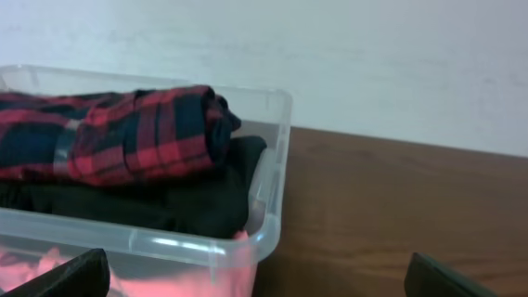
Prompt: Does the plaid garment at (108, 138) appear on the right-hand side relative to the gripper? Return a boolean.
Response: False

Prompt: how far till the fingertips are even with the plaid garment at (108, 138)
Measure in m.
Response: I'd say 0.138 metres.

